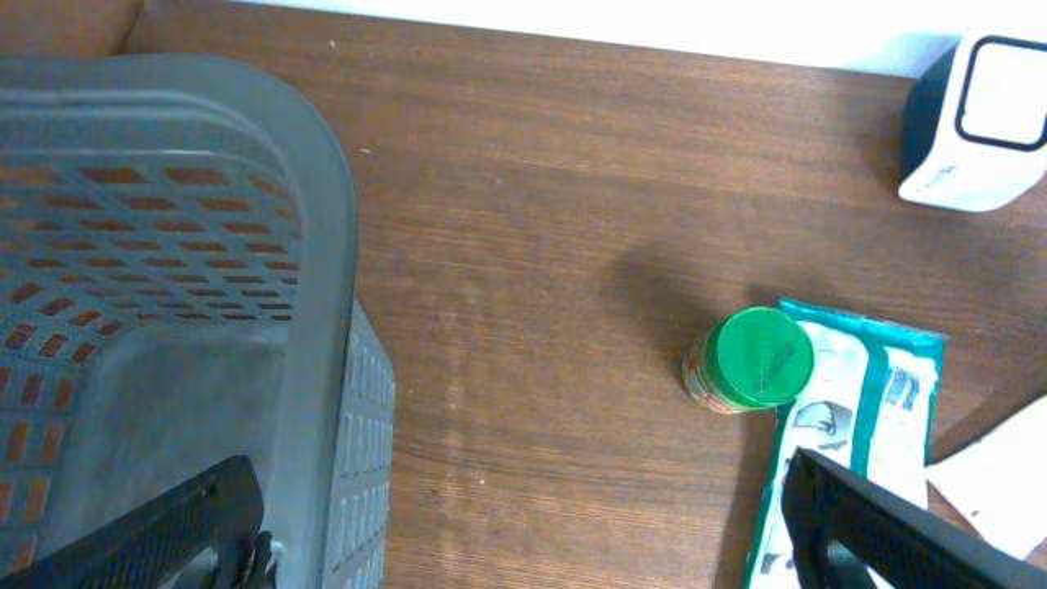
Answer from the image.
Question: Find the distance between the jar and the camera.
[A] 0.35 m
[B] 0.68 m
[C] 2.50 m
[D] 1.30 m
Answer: [A] 0.35 m

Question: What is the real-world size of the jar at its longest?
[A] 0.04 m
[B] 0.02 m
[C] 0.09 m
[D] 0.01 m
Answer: [C] 0.09 m

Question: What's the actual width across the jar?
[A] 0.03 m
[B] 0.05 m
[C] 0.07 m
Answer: [C] 0.07 m

